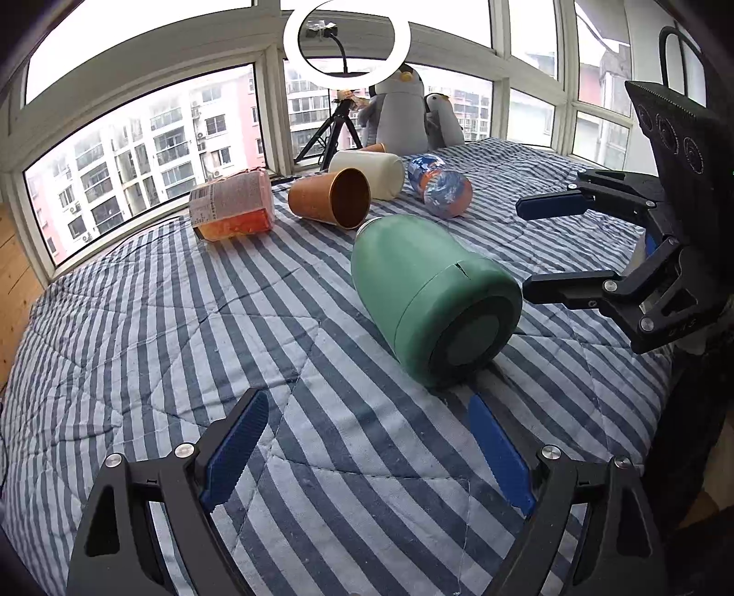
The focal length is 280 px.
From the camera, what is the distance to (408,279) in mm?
135

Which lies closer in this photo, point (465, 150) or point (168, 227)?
point (168, 227)

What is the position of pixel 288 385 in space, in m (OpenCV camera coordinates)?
(-0.048, 0.043, 0.162)

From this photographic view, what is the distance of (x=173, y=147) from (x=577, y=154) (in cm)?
199.8

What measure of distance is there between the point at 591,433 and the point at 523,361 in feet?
0.23

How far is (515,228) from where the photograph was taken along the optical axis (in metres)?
0.32

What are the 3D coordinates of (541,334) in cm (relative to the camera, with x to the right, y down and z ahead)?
(12.8, 1.6, 18.2)

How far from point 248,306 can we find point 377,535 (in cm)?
19.4

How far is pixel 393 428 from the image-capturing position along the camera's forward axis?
13.8 centimetres

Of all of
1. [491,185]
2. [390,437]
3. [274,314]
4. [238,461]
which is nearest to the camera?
[238,461]

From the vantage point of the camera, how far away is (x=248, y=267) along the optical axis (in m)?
0.27

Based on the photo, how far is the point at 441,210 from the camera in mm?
331

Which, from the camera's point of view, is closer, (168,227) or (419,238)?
(419,238)

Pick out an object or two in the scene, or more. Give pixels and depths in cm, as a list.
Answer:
- striped bedcover (161, 329): 20.3 cm

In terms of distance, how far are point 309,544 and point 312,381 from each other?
3.75 inches

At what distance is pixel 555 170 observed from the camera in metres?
0.53

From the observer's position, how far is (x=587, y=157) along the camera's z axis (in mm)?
1151

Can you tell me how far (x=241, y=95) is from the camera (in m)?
0.46
